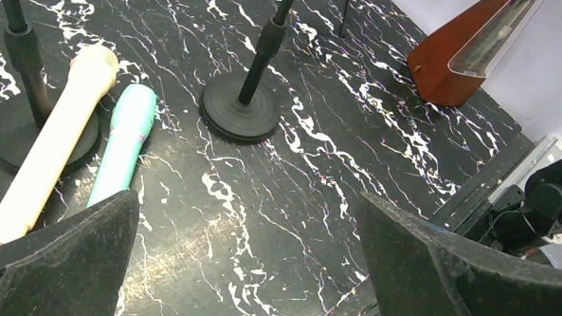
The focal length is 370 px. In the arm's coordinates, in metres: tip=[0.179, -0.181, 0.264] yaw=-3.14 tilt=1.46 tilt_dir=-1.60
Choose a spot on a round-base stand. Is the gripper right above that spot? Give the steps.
Round-base stand: pixel (259, 67)
Spot straight below the gripper: (168, 313)
Gap right in the image ≈ 0.057 m
Gap up in the image ≈ 0.250 m
Image right, in the arm's axes = (cos(yaw), sin(yaw)) = (cos(-3.14), sin(-3.14)) = (-1.000, -0.002)
Image up, in the arm's axes = (-sin(yaw), cos(yaw)) = (0.002, -1.000)
Move = gap right × image right + gap up × image up = 0.057 × (-1.000, -0.002) + 0.250 × (0.002, -1.000) = (-0.057, -0.250) m
Goal = tip + move = (0.179, -0.181) + (-0.057, -0.250) = (0.122, -0.431) m
Distance to move = √((-0.057)² + (-0.250)²) = 0.256 m
Lined up (within 0.02 m)? 0.256 ≥ 0.02, so no
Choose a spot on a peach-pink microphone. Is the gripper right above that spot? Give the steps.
Peach-pink microphone: pixel (50, 143)
Spot straight below the gripper: (168, 313)
Gap right in the image ≈ -0.135 m
Gap up in the image ≈ 0.133 m
Image right, in the arm's axes = (cos(yaw), sin(yaw)) = (cos(-3.14), sin(-3.14)) = (-1.000, -0.002)
Image up, in the arm's axes = (-sin(yaw), cos(yaw)) = (0.002, -1.000)
Move = gap right × image right + gap up × image up = -0.135 × (-1.000, -0.002) + 0.133 × (0.002, -1.000) = (0.135, -0.133) m
Goal = tip + move = (0.179, -0.181) + (0.135, -0.133) = (0.314, -0.314) m
Distance to move = √(0.135² + (-0.133)²) = 0.190 m
Lined up (within 0.02 m)? 0.190 ≥ 0.02, so no
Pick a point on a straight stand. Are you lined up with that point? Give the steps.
Straight stand: pixel (27, 67)
Spot straight below the gripper: (168, 313)
Gap right in the image ≈ -0.153 m
Gap up in the image ≈ 0.161 m
Image right, in the arm's axes = (cos(yaw), sin(yaw)) = (cos(-3.14), sin(-3.14)) = (-1.000, -0.002)
Image up, in the arm's axes = (-sin(yaw), cos(yaw)) = (0.002, -1.000)
Move = gap right × image right + gap up × image up = -0.153 × (-1.000, -0.002) + 0.161 × (0.002, -1.000) = (0.153, -0.161) m
Goal = tip + move = (0.179, -0.181) + (0.153, -0.161) = (0.332, -0.342) m
Distance to move = √(0.153² + (-0.161)²) = 0.222 m
Lined up (within 0.02 m)? 0.222 ≥ 0.02, so no
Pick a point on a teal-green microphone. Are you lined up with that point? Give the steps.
Teal-green microphone: pixel (124, 148)
Spot straight below the gripper: (168, 313)
Gap right in the image ≈ -0.070 m
Gap up in the image ≈ 0.149 m
Image right, in the arm's axes = (cos(yaw), sin(yaw)) = (cos(-3.14), sin(-3.14)) = (-1.000, -0.002)
Image up, in the arm's axes = (-sin(yaw), cos(yaw)) = (0.002, -1.000)
Move = gap right × image right + gap up × image up = -0.070 × (-1.000, -0.002) + 0.149 × (0.002, -1.000) = (0.070, -0.149) m
Goal = tip + move = (0.179, -0.181) + (0.070, -0.149) = (0.249, -0.330) m
Distance to move = √(0.070² + (-0.149)²) = 0.165 m
Lined up (within 0.02 m)? 0.165 ≥ 0.02, so no
